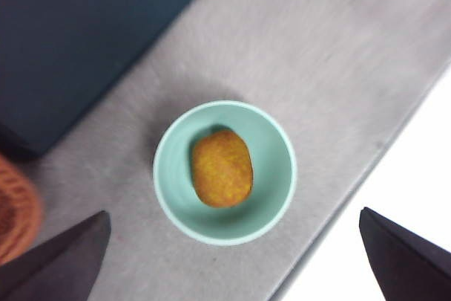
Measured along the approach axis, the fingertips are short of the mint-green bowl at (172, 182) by 16.8 cm.
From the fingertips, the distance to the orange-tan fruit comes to 17.5 cm.
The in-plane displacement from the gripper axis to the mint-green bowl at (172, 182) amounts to 5.9 cm left and 7.5 cm down.
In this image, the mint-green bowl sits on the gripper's left.
